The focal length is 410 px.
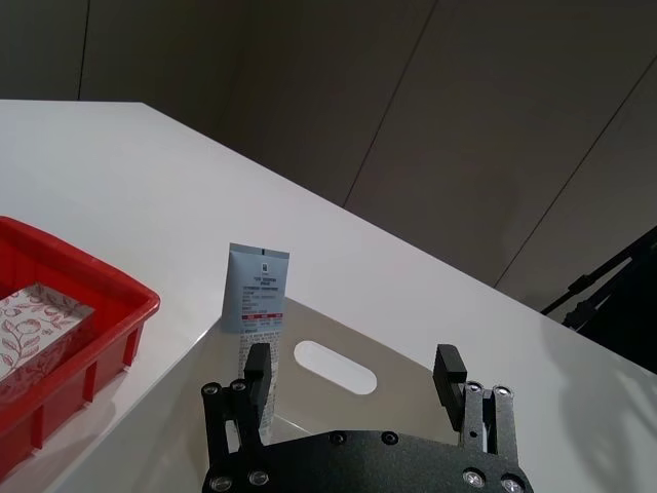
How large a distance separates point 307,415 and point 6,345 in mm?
256

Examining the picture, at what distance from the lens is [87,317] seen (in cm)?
34.5

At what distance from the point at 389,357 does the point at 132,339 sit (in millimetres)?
226

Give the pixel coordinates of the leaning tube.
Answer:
[258, 298]

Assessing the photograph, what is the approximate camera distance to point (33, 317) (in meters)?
0.319

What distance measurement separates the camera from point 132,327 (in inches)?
12.70

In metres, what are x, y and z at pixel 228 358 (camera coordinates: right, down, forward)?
(-0.075, 0.081, 0.295)

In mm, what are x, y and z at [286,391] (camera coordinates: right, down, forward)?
(-43, 140, 393)

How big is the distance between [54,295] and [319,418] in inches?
10.41

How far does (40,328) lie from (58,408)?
0.068 m

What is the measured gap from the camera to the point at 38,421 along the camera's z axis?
263 mm

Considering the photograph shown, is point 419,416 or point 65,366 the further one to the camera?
point 419,416

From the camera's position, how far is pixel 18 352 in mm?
291

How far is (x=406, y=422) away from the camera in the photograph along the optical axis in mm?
373

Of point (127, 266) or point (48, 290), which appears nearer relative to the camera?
point (48, 290)

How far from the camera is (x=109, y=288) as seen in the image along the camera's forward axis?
1.154 feet

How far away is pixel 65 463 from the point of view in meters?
0.286

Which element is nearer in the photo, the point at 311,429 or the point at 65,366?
the point at 65,366
